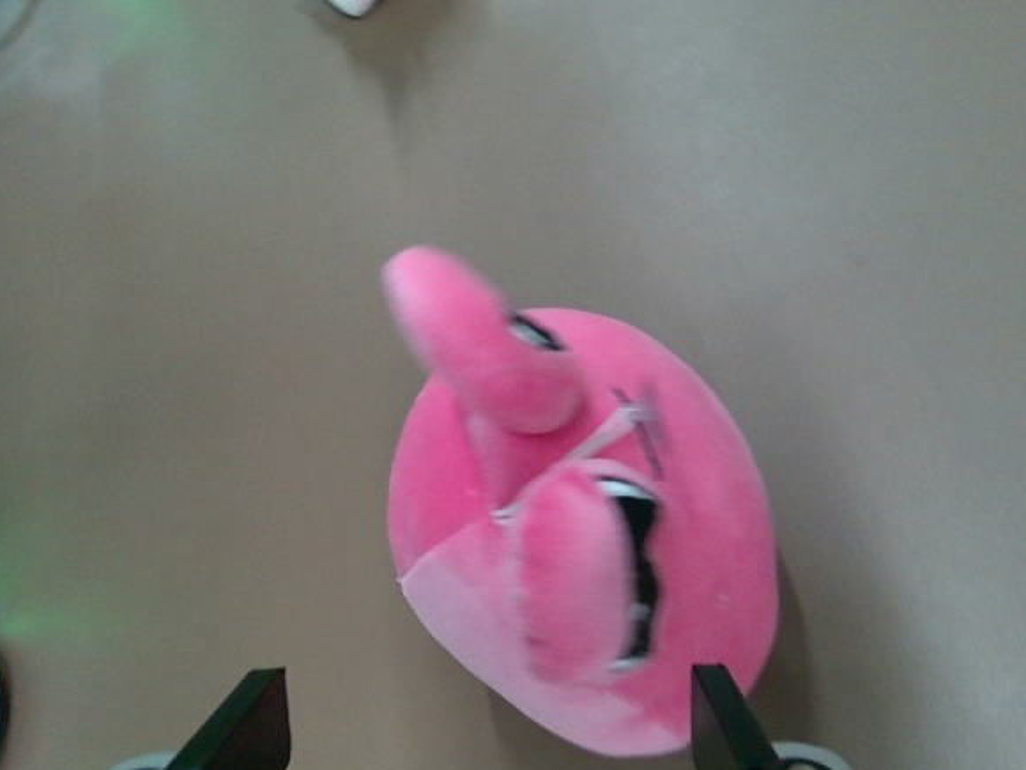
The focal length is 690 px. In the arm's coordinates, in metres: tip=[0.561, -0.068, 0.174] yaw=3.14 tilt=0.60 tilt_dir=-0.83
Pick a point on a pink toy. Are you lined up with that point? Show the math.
Pink toy: pixel (584, 540)
Where the gripper would land if lowered straight down: (509, 675)
Gap right in the picture ≈ 0.025 m
Gap up in the picture ≈ 0.031 m
Picture right, in the arm's axes = (cos(yaw), sin(yaw)) = (cos(3.14), sin(3.14)) = (-1.000, 0.002)
Picture up, in the arm's axes = (-sin(yaw), cos(yaw)) = (-0.002, -1.000)
Move = gap right · picture right + gap up · picture up = 0.025 · (-1.000, 0.002) + 0.031 · (-0.002, -1.000) = (-0.025, -0.031) m
New position = tip + move = (0.561, -0.068) + (-0.025, -0.031) = (0.536, -0.099) m
Length of the move = √((-0.025)² + (-0.031)²) = 0.040 m
Lined up (within 0.02 m)? 0.040 ≥ 0.02, so no
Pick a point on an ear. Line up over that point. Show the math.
Ear: pixel (513, 372)
Where the gripper would land if lowered straight down: (509, 675)
Gap right in the picture ≈ 0.007 m
Gap up in the picture ≈ 0.077 m
Picture right, in the arm's axes = (cos(yaw), sin(yaw)) = (cos(3.14), sin(3.14)) = (-1.000, 0.002)
Picture up, in the arm's axes = (-sin(yaw), cos(yaw)) = (-0.002, -1.000)
Move = gap right · picture right + gap up · picture up = 0.007 · (-1.000, 0.002) + 0.077 · (-0.002, -1.000) = (-0.007, -0.077) m
New position = tip + move = (0.561, -0.068) + (-0.007, -0.077) = (0.554, -0.145) m
Length of the move = √((-0.007)² + (-0.077)²) = 0.077 m
Lined up before the move (within 0.02 m)? 0.077 ≥ 0.02, so no
